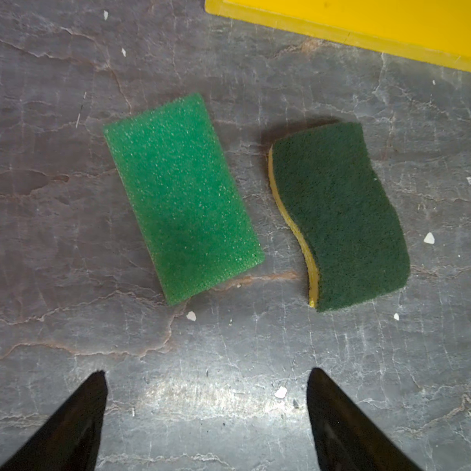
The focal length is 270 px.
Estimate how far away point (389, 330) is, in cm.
19.7
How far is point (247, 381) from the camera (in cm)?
18.3
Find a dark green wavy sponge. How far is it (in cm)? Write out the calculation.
Location: (336, 208)
Edges: (310, 129), (366, 300)
Apparent size = √((366 - 310)² + (300 - 129)²) = 180 px
Actual size ≈ 11.1 cm
Depth = focal length × actual size / apparent size = 270 × 11.1 / 180 = 16.6 cm
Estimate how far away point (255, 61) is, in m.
0.202
